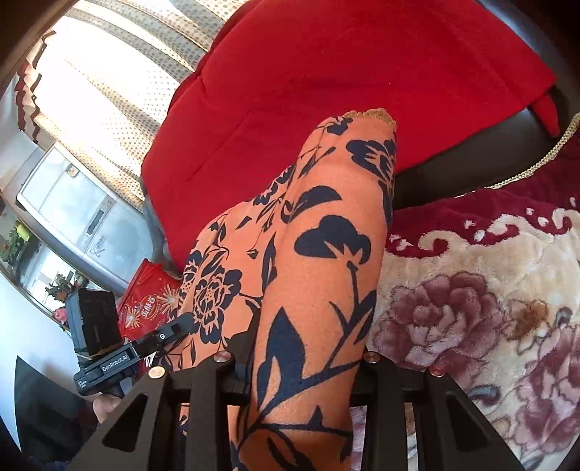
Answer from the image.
The camera sees the red bag seen at column 149, row 301 at a depth of 65.8 centimetres.
The range from the camera to pixel column 274, row 153 is 38.3 centimetres.
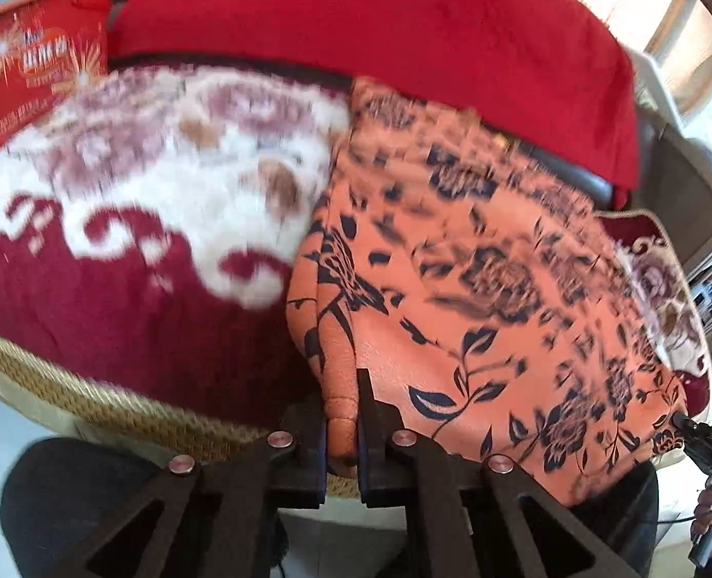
The camera sees pixel column 300, row 137 at a depth of 28.5 centimetres.
The range from the camera to pixel column 103, row 295 is 13.3 centimetres.
